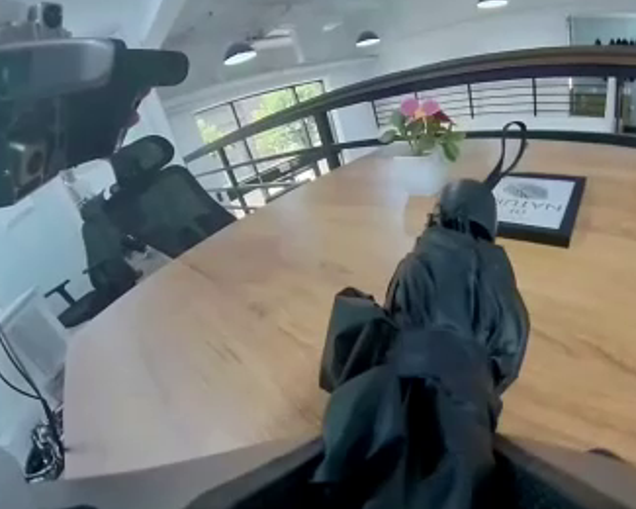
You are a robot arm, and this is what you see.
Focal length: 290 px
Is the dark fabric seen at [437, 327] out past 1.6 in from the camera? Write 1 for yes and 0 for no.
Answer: 1
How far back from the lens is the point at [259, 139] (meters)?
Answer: From the lens, the point at [259, 139] is about 5.296 m away.
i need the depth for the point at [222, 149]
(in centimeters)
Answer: The depth of the point at [222, 149] is 235.9 cm.
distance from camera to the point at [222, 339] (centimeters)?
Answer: The depth of the point at [222, 339] is 30.5 cm.
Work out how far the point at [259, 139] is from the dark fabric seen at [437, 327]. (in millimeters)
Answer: A string stretched from the point at [259, 139] to the dark fabric seen at [437, 327] would measure 5683 mm.
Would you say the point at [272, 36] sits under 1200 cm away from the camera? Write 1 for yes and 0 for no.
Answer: 1
